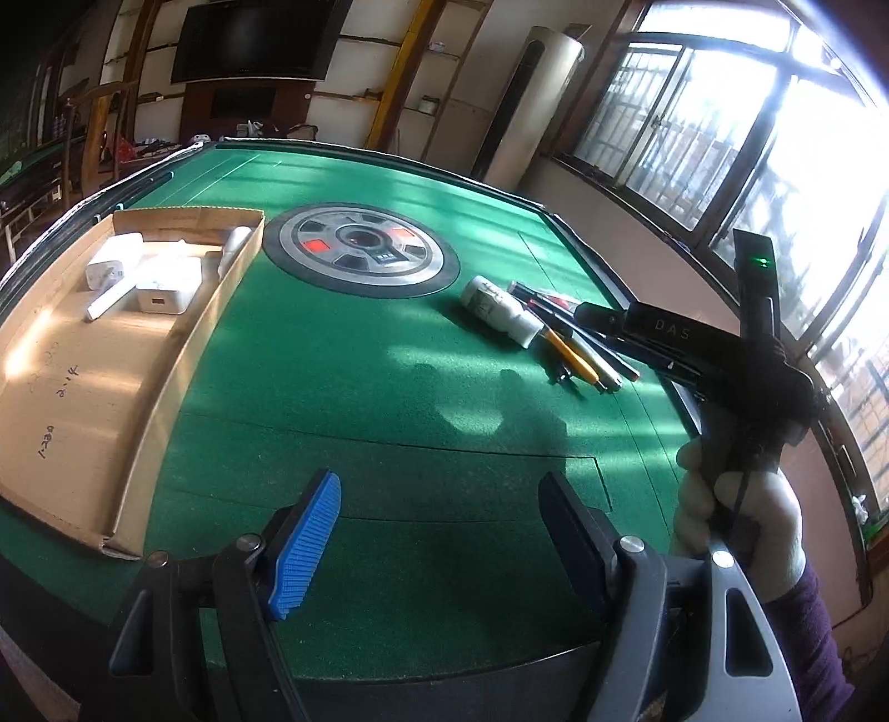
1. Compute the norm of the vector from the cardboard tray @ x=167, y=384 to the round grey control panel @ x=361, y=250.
25.9 cm
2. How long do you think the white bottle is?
7.9 cm
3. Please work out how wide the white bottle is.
3.6 cm
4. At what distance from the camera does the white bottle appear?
30.3 cm
